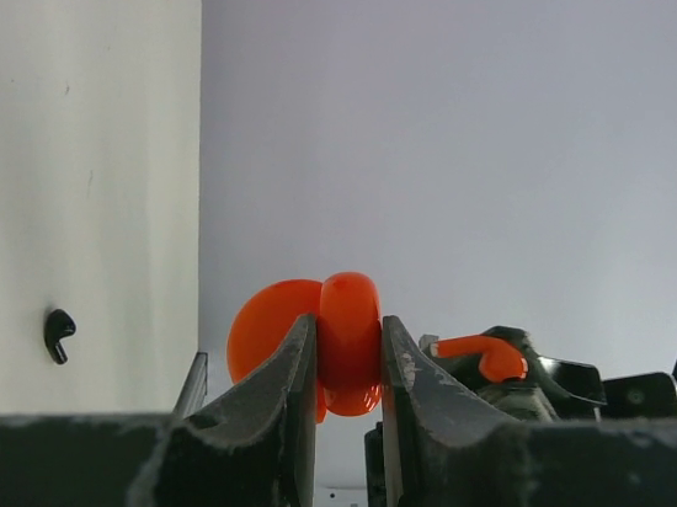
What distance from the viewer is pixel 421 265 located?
2.614ft

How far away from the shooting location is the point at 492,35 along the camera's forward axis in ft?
2.282

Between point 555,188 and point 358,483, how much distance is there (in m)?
0.623

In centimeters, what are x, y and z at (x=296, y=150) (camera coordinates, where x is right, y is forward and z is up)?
(-6.3, 72.6, 15.4)

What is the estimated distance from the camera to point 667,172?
0.781 meters

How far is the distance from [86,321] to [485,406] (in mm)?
297

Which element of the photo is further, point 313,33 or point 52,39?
point 313,33

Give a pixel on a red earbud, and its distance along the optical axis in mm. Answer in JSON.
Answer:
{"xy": [499, 361], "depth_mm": 166}

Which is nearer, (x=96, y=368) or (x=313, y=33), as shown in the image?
(x=96, y=368)

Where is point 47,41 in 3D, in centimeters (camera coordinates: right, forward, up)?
(-14.2, 23.9, 10.4)

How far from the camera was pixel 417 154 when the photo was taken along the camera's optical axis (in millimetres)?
741

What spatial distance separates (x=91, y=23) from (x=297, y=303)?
23.9 centimetres

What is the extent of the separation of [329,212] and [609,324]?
22.07 inches

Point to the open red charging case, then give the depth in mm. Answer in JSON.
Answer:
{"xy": [270, 327], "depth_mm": 160}

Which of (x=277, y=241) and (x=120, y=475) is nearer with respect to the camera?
(x=120, y=475)

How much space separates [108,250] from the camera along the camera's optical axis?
341 mm

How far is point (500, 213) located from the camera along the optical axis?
0.779 m

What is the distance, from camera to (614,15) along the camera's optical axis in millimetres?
700

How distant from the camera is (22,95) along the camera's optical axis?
22.1cm
